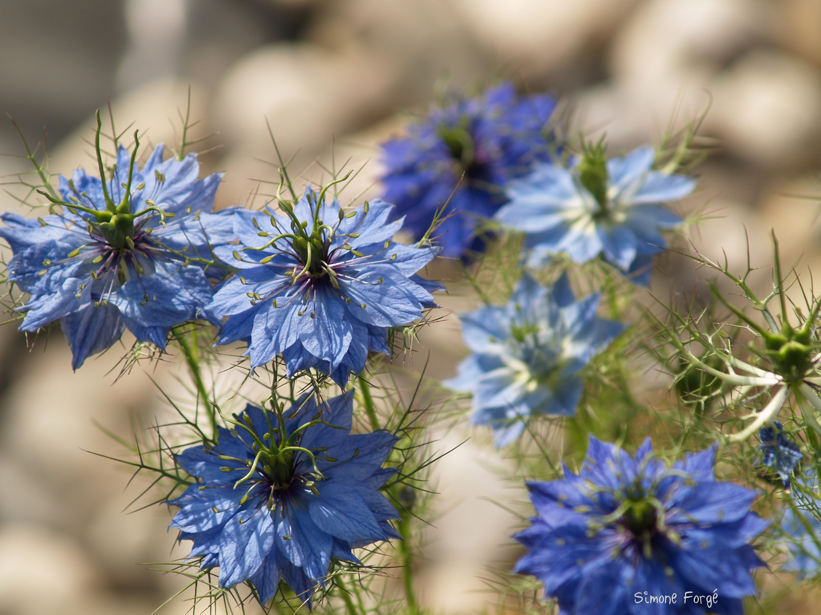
Query: how long is the pale blue flower seen at column 596, row 210 actually, not in the image
Result: Approximately 4.3 cm.
Query: Would you mind estimating how wide the green stem seen at column 196, row 372 is?
Result: Approximately 0.2 cm.
Query: What's the actual width across the blue flower seen at column 319, row 285?
Result: Approximately 3.8 cm.
Query: I'm about to grab the blue petal seen at column 244, row 545. How wide is it?
Result: Approximately 0.9 cm.
Query: Which one's nearer, the blue flower seen at column 319, row 285 or the pale blue flower seen at column 596, row 210?
Result: The blue flower.
